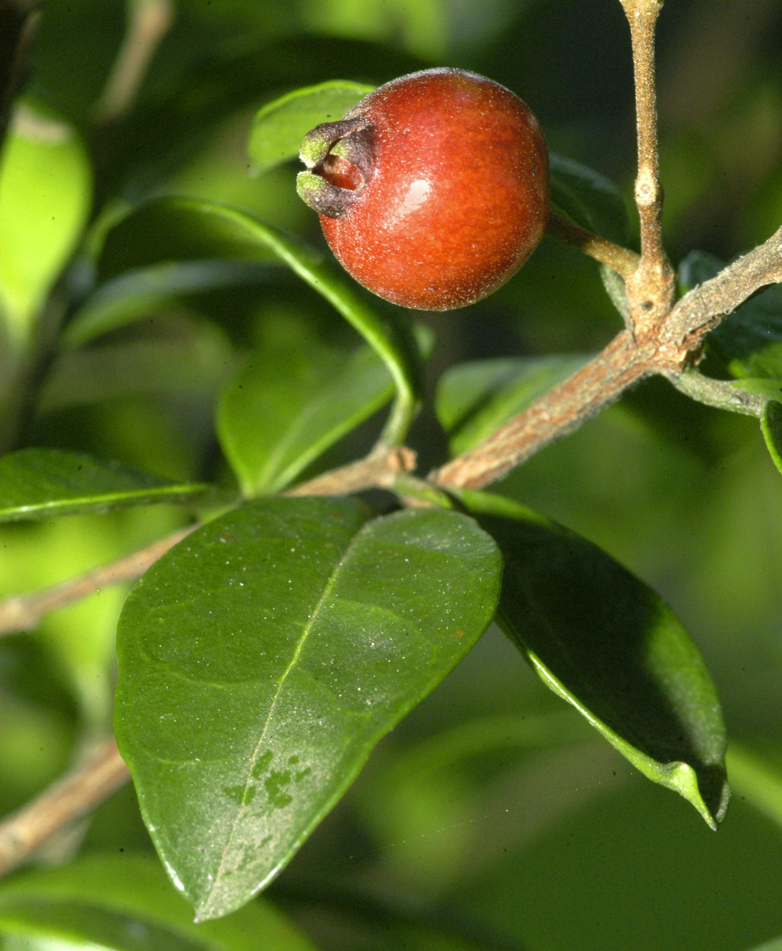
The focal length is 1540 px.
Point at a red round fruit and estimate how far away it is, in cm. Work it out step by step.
Location: (431, 188)
Edge pixels: (315, 209), (547, 165)
Size in pixels = √((547 − 315)² + (209 − 165)²) = 236 px
True size ≈ 1.3 cm
Depth = focal length × true size / size in pixels = 1540 × 1.3 / 236 = 8.5 cm
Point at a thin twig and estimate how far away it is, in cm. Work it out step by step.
Location: (550, 417)
Edge pixels: (443, 485), (641, 352)
Size in pixels = √((641 − 443)² + (485 − 352)²) = 239 px
True size ≈ 1.5 cm
Depth = focal length × true size / size in pixels = 1540 × 1.5 / 239 = 9.7 cm
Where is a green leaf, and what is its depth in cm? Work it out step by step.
Location: (284, 672)
Edge pixels: (152, 835), (418, 510)
Size in pixels = √((418 − 152)² + (835 − 510)²) = 420 px
True size ≈ 2.3 cm
Depth = focal length × true size / size in pixels = 1540 × 2.3 / 420 = 8.4 cm
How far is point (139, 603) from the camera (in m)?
0.088
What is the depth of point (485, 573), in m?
0.085
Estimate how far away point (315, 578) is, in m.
0.091
